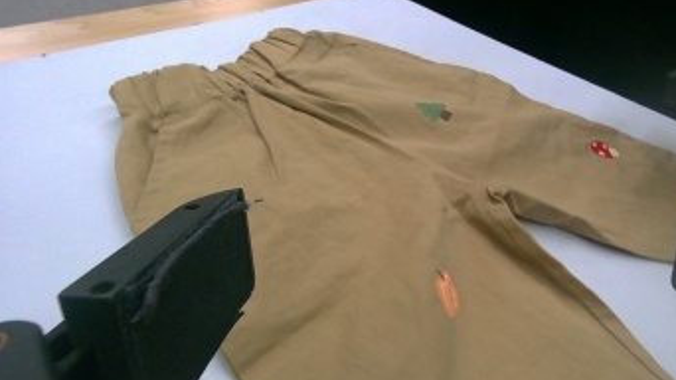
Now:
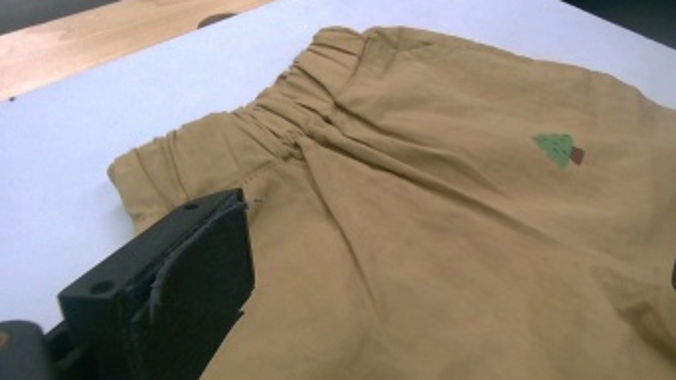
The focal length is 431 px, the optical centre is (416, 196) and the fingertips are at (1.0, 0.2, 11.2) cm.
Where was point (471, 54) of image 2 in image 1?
[386, 54]
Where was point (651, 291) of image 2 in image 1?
[470, 187]
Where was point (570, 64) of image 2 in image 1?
[463, 66]
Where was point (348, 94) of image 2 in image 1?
[286, 67]
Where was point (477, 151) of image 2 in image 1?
[371, 105]
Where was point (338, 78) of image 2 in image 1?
[282, 58]
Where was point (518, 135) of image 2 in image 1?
[406, 100]
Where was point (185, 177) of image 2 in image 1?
[161, 97]
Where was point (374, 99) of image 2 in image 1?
[304, 71]
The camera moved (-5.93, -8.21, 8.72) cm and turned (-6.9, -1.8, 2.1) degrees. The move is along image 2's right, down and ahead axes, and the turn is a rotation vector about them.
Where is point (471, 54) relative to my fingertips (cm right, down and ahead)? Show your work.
Match in image 1: (386, 54)
Lens distortion: small
Corrected for the turn = (386, 54) rotated by (6.9, 1.8, -2.1) degrees = (392, -5)
Shift in x = 392 - 471 = -79 px
Pixels from centre = 392 - 416 = -24 px
Depth = (focal length × move right - pixels from centre × move ahead) / shift = (431 × (-5.93) - (-24) × 8.72) / (-79) = (-2555.83 - (-209.28)) / (-79) = -2346.55 / (-79) = 29.7 cm
Right of the camera = (x - centre x) × depth / focal length = (471 - 416) × 29.7 / 431 = 3.8 cm
Down from the camera = (y - centre y) × depth / focal length = (54 - 196) × 29.7 / 431 = -9.8 cm
Offset = (right, down, depth) - fingertips = (3.8, -9.8, 29.7) - (1.0, 0.2, 11.2) = (2.8, -10.0, 18.5) cm
Would closing now pinch that exact spot? no
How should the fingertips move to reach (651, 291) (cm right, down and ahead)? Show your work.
Match in image 1: (470, 187)
Lens distortion: small
Corrected for the turn = (470, 187) rotated by (6.9, 1.8, -2.1) degrees = (483, 132)
Shift in x = 483 - 651 = -168 px
Pixels from centre = 483 - 416 = 67 px
Depth = (focal length × move right - pixels from centre × move ahead) / shift = (431 × (-5.93) - 67 × 8.72) / (-168) = (-2555.83 - 584.24) / (-168) = -3140.07 / (-168) = 18.7 cm
Right of the camera = (x - centre x) × depth / focal length = (651 - 416) × 18.7 / 431 = 10.2 cm
Down from the camera = (y - centre y) × depth / focal length = (291 - 196) × 18.7 / 431 = 4.1 cm
Offset = (right, down, depth) - fingertips = (10.2, 4.1, 18.7) - (1.0, 0.2, 11.2) = (9.2, 3.9, 7.5) cm
Would closing now pinch that exact spot? no
